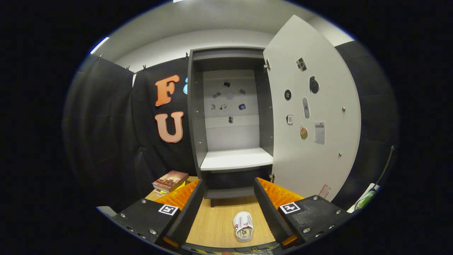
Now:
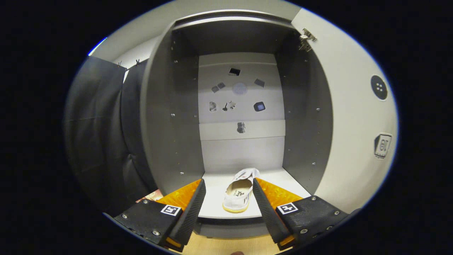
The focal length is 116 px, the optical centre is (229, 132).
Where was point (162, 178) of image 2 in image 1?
[195, 140]
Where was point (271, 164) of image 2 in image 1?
[251, 144]
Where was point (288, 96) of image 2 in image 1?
[260, 100]
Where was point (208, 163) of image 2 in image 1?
[210, 144]
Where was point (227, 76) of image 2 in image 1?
[222, 87]
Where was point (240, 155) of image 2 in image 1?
[230, 137]
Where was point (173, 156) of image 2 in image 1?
[197, 132]
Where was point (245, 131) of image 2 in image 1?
[233, 122]
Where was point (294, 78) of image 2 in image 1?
[262, 89]
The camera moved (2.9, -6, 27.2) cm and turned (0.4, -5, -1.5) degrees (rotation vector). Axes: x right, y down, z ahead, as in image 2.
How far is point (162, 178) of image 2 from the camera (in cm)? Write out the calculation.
Same point in image 1: (195, 140)
Lens distortion: too large to triangulate
Estimated depth ≈ 17.3 cm
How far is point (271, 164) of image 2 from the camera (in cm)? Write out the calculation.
Same point in image 1: (251, 144)
Lens distortion: too large to triangulate
Estimated depth ≈ 45.5 cm
